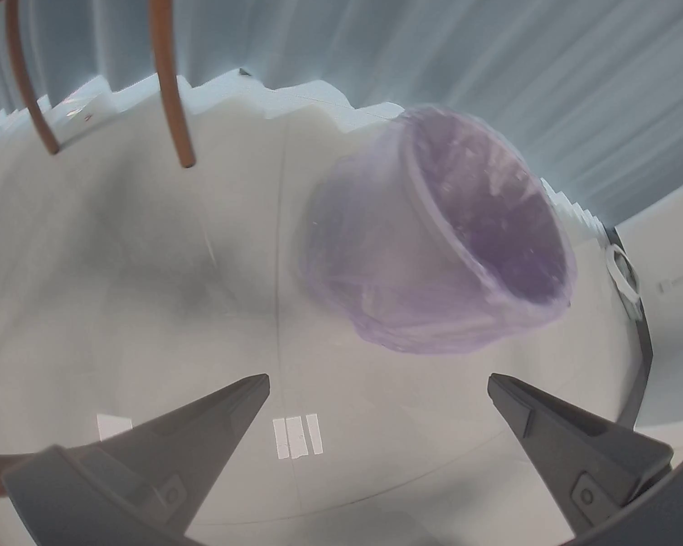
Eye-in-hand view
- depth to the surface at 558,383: 42.5 cm
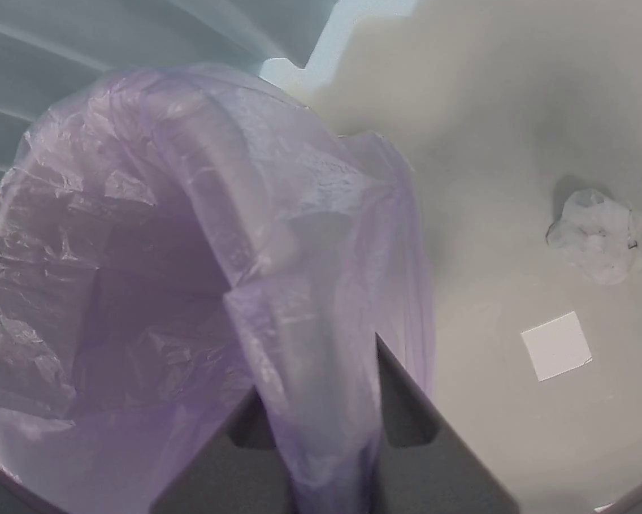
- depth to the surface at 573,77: 23.1 cm
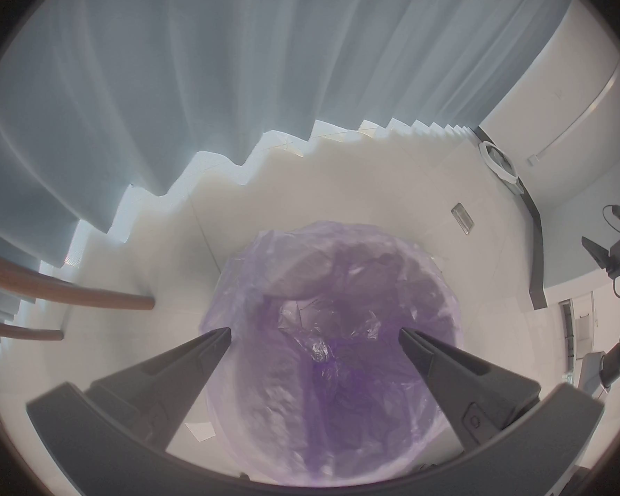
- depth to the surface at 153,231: 32.4 cm
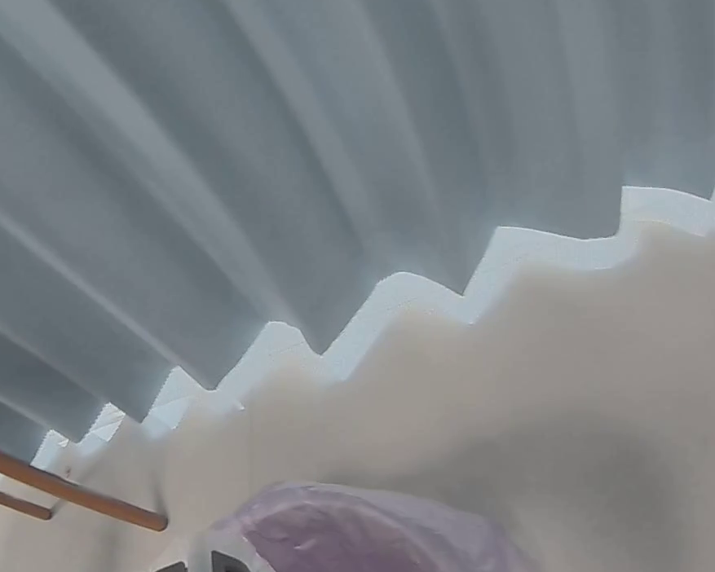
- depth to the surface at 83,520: 57.3 cm
